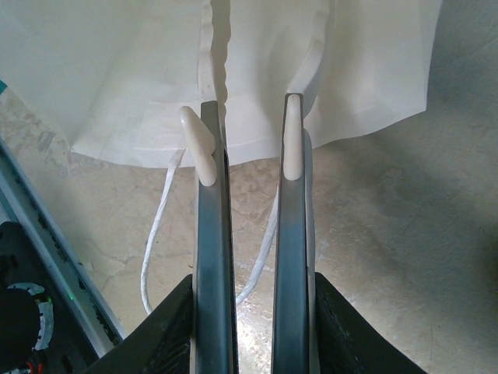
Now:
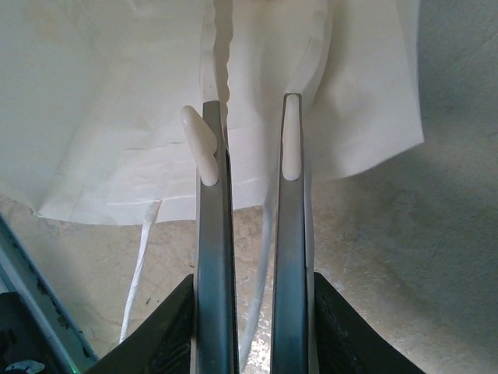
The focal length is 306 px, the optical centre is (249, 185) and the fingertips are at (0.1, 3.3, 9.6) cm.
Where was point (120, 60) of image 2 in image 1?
[150, 16]
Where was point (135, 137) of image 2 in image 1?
[162, 90]
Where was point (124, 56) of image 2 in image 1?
[153, 13]
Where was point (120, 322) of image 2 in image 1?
[120, 257]
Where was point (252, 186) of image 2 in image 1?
[257, 147]
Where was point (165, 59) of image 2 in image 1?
[190, 18]
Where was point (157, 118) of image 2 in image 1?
[183, 75]
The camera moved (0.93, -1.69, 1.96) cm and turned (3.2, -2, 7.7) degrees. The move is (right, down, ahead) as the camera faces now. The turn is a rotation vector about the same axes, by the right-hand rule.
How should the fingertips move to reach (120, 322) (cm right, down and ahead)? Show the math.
Same point in image 1: (120, 257)
Lens distortion: small
Without the rotation = (120, 257) rotated by (-3.2, 2, -7.7) degrees = (142, 290)
Disparity in y = 290 - 322 = -32 px
Pixels from centre = 290 - 185 = 105 px
Depth = (focal length * move down - pixels from centre * move ahead) / disparity = (306 * (-1.69) - 105 * 1.96) / (-32) = (-517.14 - 205.8) / (-32) = -722.94 / (-32) = 22.6 cm
Right of the camera = (x - centre x) * depth / focal length = (120 - 249) * 22.6 / 306 = -9.5 cm
Down from the camera = (y - centre y) * depth / focal length = (322 - 185) * 22.6 / 306 = 10.1 cm
From the fingertips = (right, down, depth) - fingertips = (-9.5, 10.1, 22.6) - (0.1, 3.3, 9.6) = (-9.6, 6.8, 13.0) cm
Between the fingers? no
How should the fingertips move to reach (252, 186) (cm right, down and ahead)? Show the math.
Same point in image 1: (257, 147)
Lens distortion: small
Without the rotation = (257, 147) rotated by (-3.2, 2, -7.7) degrees = (264, 163)
Disparity in y = 163 - 186 = -23 px
Pixels from centre = 163 - 185 = -22 px
Depth = (focal length * move down - pixels from centre * move ahead) / disparity = (306 * (-1.69) - (-22) * 1.96) / (-23) = (-517.14 - (-43.12)) / (-23) = -474.02 / (-23) = 20.6 cm
Right of the camera = (x - centre x) * depth / focal length = (252 - 249) * 20.6 / 306 = 0.2 cm
Down from the camera = (y - centre y) * depth / focal length = (186 - 185) * 20.6 / 306 = 0.1 cm
From the fingertips = (right, down, depth) - fingertips = (0.2, 0.1, 20.6) - (0.1, 3.3, 9.6) = (0.1, -3.2, 11.0) cm
Between the fingers? no
